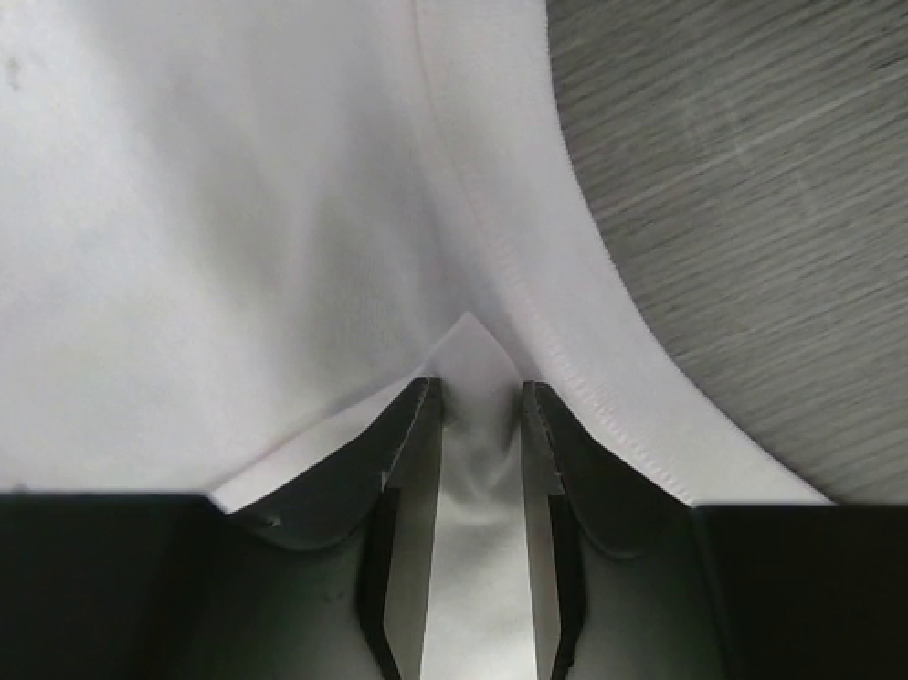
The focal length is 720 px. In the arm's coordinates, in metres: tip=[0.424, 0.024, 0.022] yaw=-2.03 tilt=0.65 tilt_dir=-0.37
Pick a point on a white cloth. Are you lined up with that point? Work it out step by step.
White cloth: pixel (238, 174)
Where the gripper would land if it went straight down: (477, 401)
Offset right in the image ≈ -0.048 m
Offset up in the image ≈ 0.047 m
Image right, in the arm's axes = (cos(yaw), sin(yaw)) = (cos(-2.03), sin(-2.03)) = (-0.443, -0.896)
Image up, in the arm's axes = (-sin(yaw), cos(yaw)) = (0.896, -0.443)
Move = offset right · image right + offset up · image up = -0.048 · (-0.443, -0.896) + 0.047 · (0.896, -0.443) = (0.063, 0.022) m
Goal = tip + move = (0.424, 0.024) + (0.063, 0.022) = (0.487, 0.046) m
Distance to move = √(0.063² + 0.022²) = 0.067 m
Lined up (within 0.02 m)? 0.067 ≥ 0.02, so no
